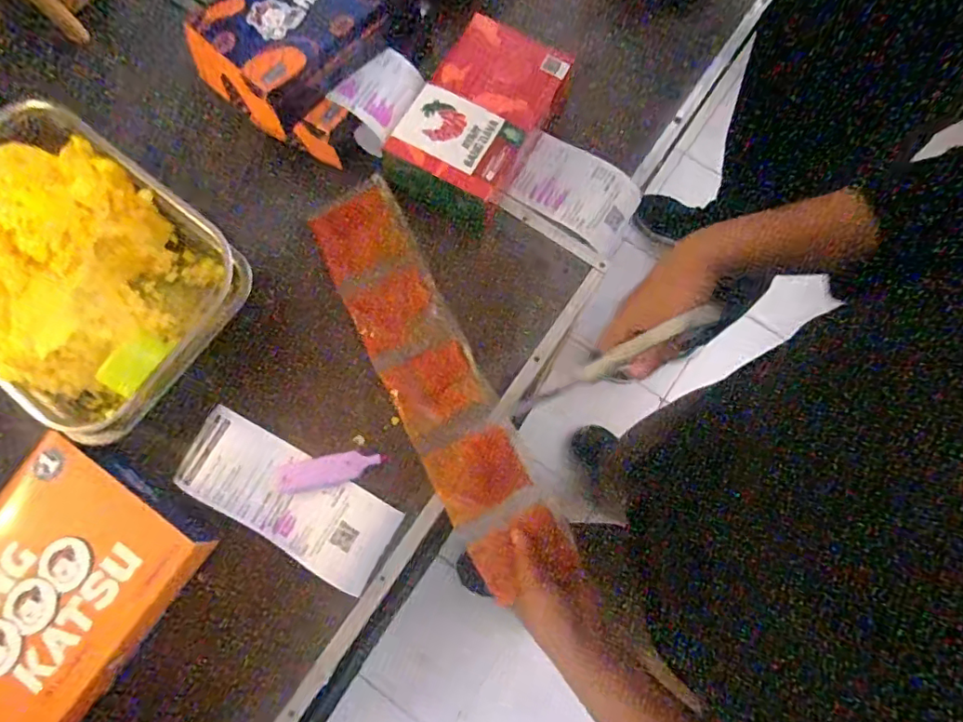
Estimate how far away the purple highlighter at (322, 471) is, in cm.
48.2
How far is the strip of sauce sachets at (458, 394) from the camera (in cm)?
49.2
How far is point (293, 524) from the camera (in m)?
0.473
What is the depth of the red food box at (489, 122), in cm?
52.4
